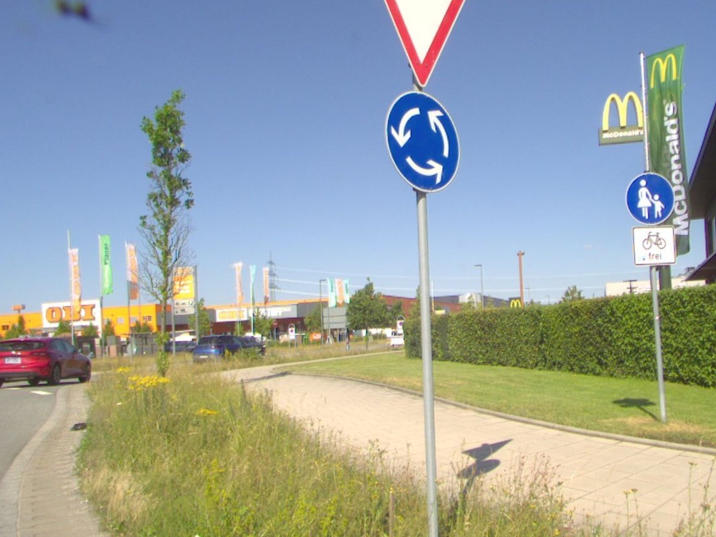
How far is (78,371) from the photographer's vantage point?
21.0 metres

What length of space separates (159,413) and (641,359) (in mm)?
8702

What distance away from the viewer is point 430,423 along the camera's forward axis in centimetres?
834

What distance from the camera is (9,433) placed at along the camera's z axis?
9.18 m

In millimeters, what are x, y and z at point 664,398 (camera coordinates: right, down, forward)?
(4848, 1963, 9383)

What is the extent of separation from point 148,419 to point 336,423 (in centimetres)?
261

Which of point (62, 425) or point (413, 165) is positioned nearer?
point (413, 165)

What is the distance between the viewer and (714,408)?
8311 mm

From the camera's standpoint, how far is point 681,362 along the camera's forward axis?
10550 mm

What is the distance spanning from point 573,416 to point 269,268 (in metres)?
70.5

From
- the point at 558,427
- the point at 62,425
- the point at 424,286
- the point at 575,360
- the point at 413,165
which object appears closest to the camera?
the point at 413,165

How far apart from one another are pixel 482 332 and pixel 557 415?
33.2 ft

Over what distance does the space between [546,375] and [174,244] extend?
8.68 meters

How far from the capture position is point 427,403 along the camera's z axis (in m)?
10.3

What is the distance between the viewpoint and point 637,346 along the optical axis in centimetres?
1172

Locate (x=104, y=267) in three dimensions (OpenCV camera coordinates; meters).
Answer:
(-19.59, 0.05, 50.70)

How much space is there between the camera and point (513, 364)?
16.5 meters

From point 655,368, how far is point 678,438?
5.32 meters

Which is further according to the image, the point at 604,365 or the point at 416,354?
the point at 416,354

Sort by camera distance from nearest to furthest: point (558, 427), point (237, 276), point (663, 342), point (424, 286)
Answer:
point (558, 427) < point (663, 342) < point (424, 286) < point (237, 276)

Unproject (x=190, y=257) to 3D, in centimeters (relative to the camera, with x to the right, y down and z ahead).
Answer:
(-359, -21, 1400)

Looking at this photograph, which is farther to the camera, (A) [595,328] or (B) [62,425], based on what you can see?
(A) [595,328]

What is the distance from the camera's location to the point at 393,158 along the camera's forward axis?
3.70 m
